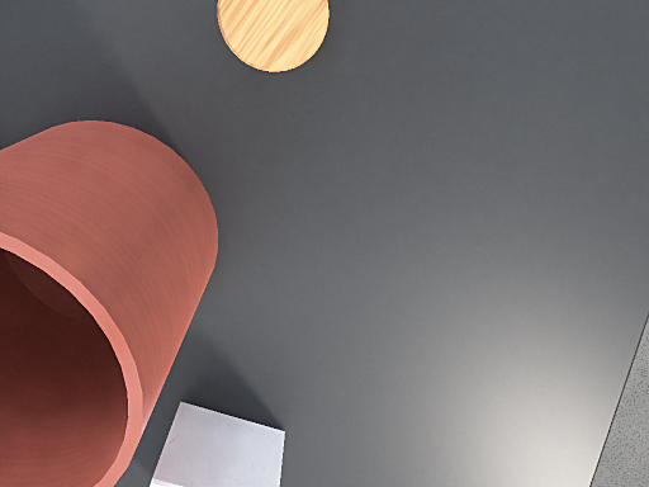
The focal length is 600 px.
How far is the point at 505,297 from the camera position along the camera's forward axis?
21.5cm

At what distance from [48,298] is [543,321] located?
17.7 centimetres

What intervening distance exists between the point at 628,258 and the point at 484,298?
2.00 inches

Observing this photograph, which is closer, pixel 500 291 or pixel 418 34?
pixel 418 34

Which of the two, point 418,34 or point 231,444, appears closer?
point 418,34

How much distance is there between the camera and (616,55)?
184mm

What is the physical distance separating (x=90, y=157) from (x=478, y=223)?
124mm

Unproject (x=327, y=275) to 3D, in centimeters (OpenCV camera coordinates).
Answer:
(0.1, 1.1, 21.2)

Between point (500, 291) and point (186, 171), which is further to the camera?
point (500, 291)

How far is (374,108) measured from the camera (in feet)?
0.62

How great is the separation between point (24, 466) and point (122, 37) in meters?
0.12

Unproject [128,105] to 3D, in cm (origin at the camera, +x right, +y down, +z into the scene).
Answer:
(-6.2, -4.4, 19.0)

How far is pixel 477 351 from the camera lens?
0.22 meters

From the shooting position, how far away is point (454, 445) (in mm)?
239

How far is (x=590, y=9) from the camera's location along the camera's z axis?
17.9 centimetres

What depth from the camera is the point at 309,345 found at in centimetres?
22.3

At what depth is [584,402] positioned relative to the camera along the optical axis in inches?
9.11
